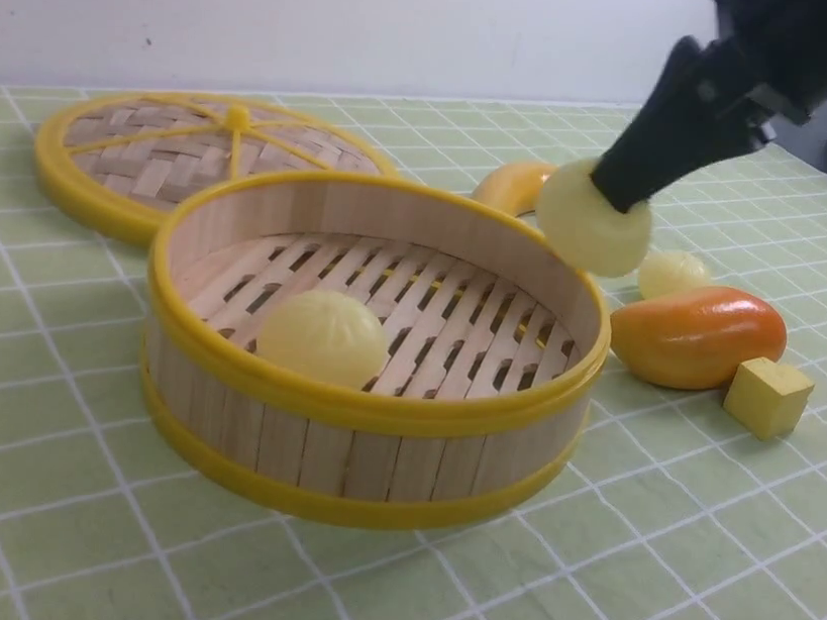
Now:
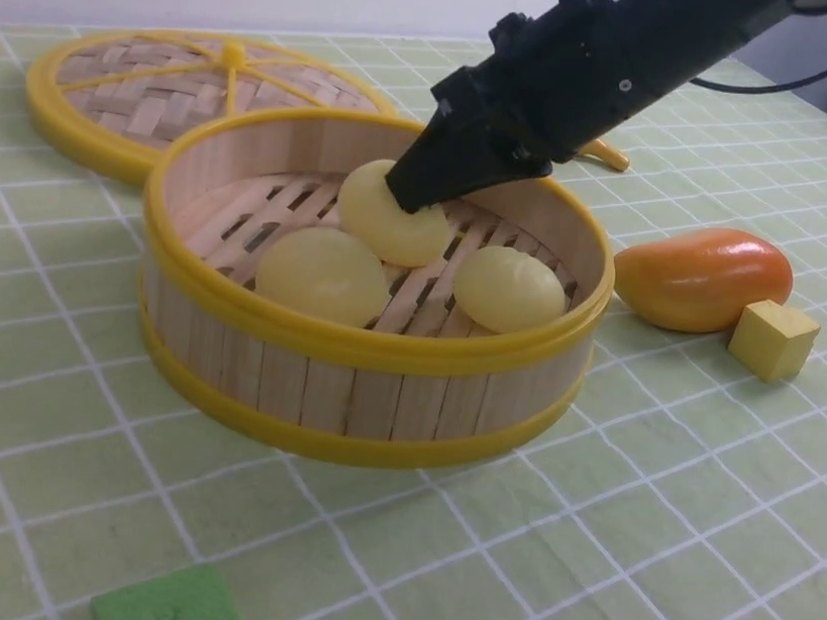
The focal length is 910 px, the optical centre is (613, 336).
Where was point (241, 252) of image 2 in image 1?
[243, 314]
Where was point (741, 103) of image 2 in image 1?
[736, 161]
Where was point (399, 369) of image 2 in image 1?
[397, 430]
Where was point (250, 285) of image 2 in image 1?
[252, 346]
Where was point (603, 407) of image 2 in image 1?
[599, 465]
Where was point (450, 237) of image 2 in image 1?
[449, 296]
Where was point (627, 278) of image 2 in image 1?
[623, 336]
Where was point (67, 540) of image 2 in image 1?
[64, 604]
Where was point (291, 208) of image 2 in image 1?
[292, 269]
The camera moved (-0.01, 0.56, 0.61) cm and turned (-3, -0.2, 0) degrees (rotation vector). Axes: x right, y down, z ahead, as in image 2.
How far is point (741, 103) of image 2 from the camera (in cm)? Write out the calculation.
Match in image 1: (736, 161)
Lens distortion: small
With the camera's turn undone = (736, 161) rotated by (3, 0.2, 0) degrees = (741, 111)
Parallax in y = 111 − 103 = 8 px, too small to triangulate
Depth ≈ 103.0 cm
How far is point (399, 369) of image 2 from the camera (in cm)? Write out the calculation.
Match in image 1: (397, 430)
Lens distortion: small
With the camera's turn undone = (397, 430) rotated by (3, 0.2, 0) degrees = (401, 382)
Parallax in y = 382 − 369 = 13 px
Pixels from centre = 382 − 336 = 46 px
Depth = (focal length × move down − pixels from centre × move ahead) / parallax = (910 × 0.56 − 46 × 0.61) / 13 = (509.6 − 28.06) / 13 = 481.54 / 13 = 37.0 cm
